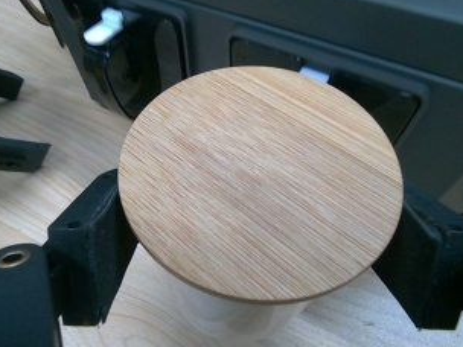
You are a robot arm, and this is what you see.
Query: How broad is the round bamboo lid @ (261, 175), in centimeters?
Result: 6.3 cm
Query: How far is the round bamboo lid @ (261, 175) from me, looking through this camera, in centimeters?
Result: 7.5 cm
